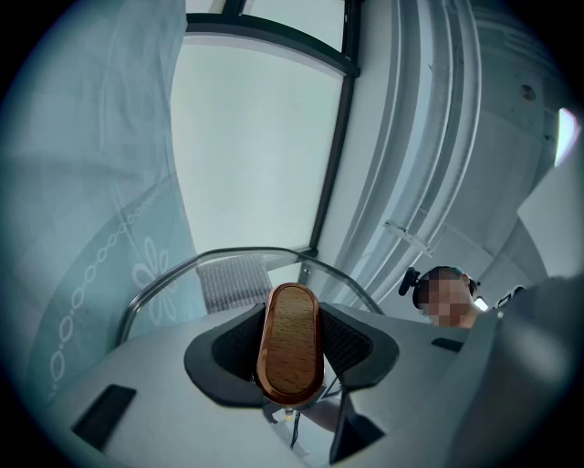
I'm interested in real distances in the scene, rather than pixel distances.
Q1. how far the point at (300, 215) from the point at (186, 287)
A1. 103.8 cm or so.

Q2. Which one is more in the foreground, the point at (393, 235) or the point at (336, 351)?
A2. The point at (336, 351) is in front.

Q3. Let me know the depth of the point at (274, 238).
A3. Approximately 122.4 cm.

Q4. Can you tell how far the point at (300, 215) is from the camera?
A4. Depth: 123.3 cm.

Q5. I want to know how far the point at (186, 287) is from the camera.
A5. The depth is 32.4 cm.

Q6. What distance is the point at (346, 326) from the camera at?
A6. Estimated at 6.2 cm.

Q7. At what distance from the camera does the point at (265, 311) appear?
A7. About 9.4 cm.

